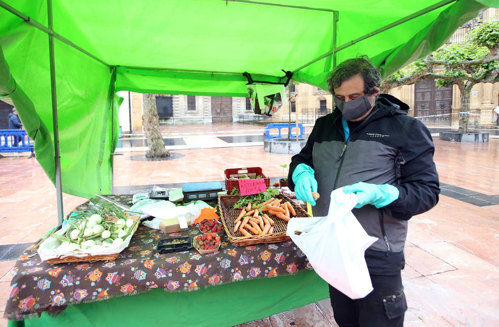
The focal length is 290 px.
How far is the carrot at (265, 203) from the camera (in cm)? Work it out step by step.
Opposite edges: (253, 208), (275, 198)
Real span ~ 22.0 cm
Apparent span = sqrt((275 - 253)**2 + (208 - 198)**2) = 24 px
Depth = focal length * real span / apparent span = 290 * 22.0 / 24 = 265.8 cm
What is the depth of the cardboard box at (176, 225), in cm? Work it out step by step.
Opposite edges: (159, 227), (190, 222)
Real span ~ 25.4 cm
Apparent span = sqrt((190 - 159)**2 + (227 - 222)**2) = 31 px
Depth = focal length * real span / apparent span = 290 * 25.4 / 31 = 237.6 cm
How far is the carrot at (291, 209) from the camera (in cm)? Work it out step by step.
Opposite edges: (286, 201), (295, 216)
Real span ~ 15.2 cm
Apparent span = sqrt((295 - 286)**2 + (216 - 201)**2) = 17 px
Depth = focal length * real span / apparent span = 290 * 15.2 / 17 = 259.3 cm
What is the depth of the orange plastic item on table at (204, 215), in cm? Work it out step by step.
Opposite edges: (193, 222), (219, 217)
Real span ~ 23.5 cm
Apparent span = sqrt((219 - 193)**2 + (222 - 217)**2) = 26 px
Depth = focal length * real span / apparent span = 290 * 23.5 / 26 = 262.1 cm
